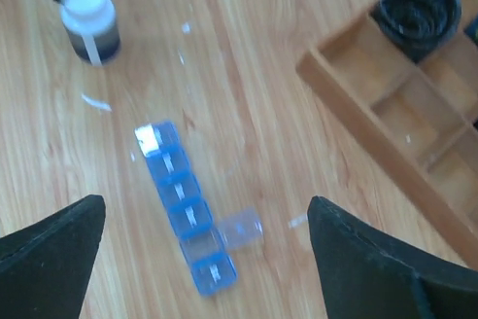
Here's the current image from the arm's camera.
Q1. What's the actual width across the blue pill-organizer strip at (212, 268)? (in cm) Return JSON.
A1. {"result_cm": 3.6}

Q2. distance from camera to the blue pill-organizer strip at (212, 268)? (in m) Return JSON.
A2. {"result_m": 0.354}

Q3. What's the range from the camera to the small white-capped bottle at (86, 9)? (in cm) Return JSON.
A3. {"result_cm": 33.8}

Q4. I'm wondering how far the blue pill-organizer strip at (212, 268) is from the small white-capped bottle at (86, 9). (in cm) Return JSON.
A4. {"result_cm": 26.3}

